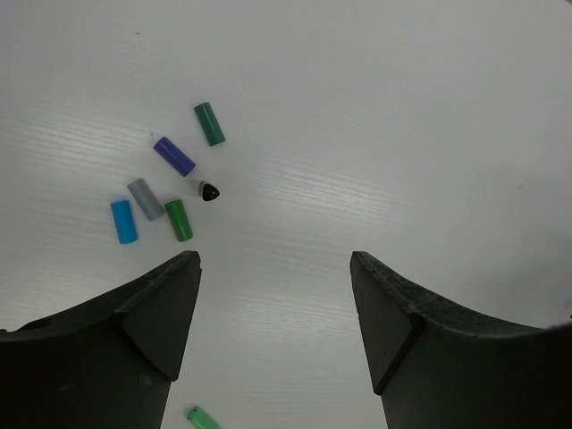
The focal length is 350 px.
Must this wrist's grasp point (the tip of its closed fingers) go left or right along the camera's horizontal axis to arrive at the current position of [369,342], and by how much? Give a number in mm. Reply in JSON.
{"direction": "right", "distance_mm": 35}

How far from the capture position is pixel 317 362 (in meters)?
0.32

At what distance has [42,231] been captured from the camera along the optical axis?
9.23 inches

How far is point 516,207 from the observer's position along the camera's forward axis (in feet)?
1.20

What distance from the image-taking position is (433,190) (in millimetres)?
331

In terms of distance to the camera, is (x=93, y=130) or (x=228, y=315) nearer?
(x=93, y=130)

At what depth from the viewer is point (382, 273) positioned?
0.372 ft

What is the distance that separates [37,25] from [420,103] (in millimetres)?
293

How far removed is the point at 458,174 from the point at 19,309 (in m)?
0.38

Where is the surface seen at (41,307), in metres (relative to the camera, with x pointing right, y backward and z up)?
(-0.172, -0.241, -0.061)

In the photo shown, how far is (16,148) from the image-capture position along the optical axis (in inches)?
8.80

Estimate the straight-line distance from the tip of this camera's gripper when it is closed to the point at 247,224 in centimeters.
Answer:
13.3

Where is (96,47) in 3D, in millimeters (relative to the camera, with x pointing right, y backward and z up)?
(-127, -229, 114)

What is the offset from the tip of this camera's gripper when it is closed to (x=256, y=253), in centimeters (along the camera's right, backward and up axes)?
(-2.1, -13.5, -1.1)

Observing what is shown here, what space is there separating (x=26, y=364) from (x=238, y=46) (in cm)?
25.3

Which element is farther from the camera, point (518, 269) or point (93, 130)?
point (518, 269)

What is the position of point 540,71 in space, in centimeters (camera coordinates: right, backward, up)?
(25.6, -35.1, 15.0)

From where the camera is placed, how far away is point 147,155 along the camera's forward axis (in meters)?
0.25

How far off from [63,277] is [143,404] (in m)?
0.19

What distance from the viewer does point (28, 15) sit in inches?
8.50

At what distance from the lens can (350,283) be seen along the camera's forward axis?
1.037 ft

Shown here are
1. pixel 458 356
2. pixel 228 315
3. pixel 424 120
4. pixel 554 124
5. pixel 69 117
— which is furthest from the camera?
pixel 554 124

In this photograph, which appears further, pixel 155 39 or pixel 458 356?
pixel 155 39

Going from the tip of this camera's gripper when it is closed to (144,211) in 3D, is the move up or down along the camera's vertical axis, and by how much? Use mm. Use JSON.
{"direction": "up", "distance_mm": 22}

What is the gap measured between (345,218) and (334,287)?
0.204 feet

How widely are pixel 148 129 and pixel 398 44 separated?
0.22 metres

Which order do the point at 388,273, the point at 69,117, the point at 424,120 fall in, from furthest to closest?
the point at 424,120 > the point at 69,117 > the point at 388,273
